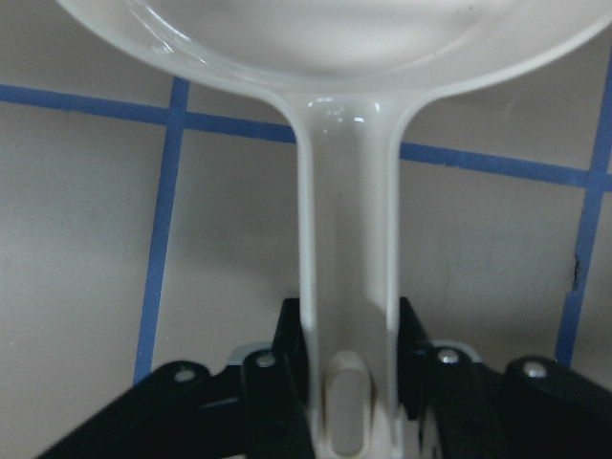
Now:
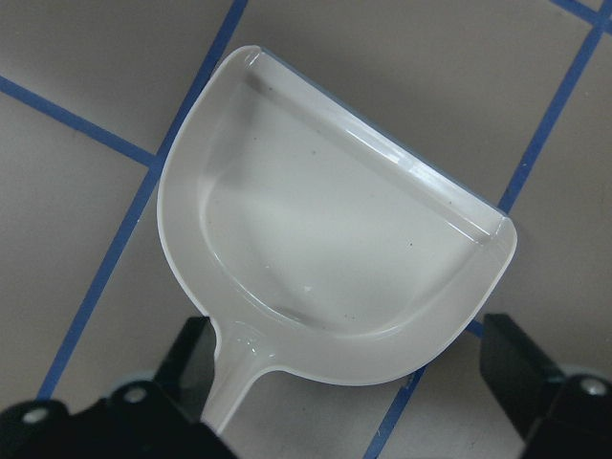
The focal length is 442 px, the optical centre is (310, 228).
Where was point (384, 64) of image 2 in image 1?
out of view
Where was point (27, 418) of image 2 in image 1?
on the gripper
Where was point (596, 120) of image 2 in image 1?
out of view
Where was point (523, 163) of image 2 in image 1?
out of view
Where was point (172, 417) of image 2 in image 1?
on the gripper
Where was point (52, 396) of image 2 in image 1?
hidden
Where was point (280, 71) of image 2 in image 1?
out of view
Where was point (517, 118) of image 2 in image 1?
out of view
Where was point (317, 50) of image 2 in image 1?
out of view
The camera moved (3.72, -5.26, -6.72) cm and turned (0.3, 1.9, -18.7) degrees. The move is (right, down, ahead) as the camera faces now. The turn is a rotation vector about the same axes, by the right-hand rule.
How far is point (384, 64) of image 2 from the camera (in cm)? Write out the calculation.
Match in image 1: out of view, so can't triangulate
Estimated depth ≈ 34.0 cm
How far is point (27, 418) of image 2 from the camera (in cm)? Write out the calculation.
Match in image 1: it moves with the camera, so can't triangulate
Estimated depth ≈ 9.3 cm
